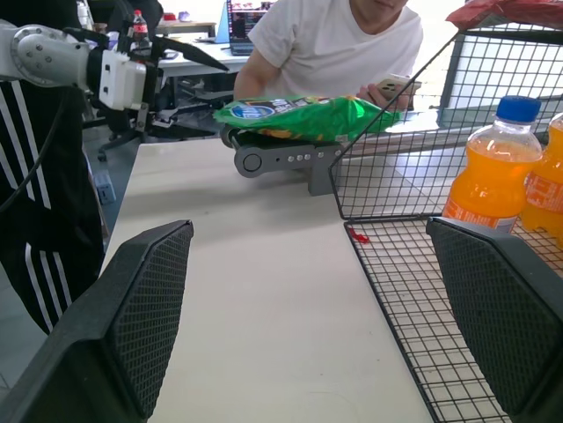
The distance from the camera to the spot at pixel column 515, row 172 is 28.2 cm.
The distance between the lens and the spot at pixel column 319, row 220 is 40.9 cm.
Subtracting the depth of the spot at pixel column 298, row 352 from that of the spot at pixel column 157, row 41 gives 9.6 cm.
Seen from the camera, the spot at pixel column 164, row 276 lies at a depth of 7.7 cm.
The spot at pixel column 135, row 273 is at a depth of 6.6 cm.
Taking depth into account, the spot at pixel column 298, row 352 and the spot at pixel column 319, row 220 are 18.2 cm apart.
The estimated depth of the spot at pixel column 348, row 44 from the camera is 84.9 cm.
